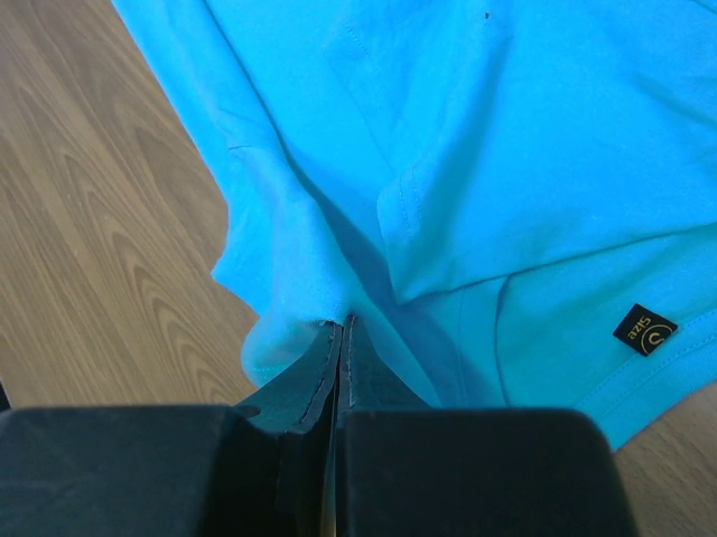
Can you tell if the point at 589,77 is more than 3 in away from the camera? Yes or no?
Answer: Yes.
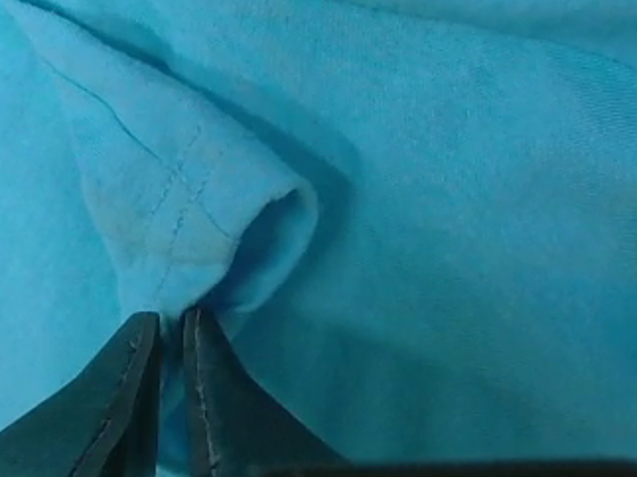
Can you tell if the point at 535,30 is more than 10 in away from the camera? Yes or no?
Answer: No.
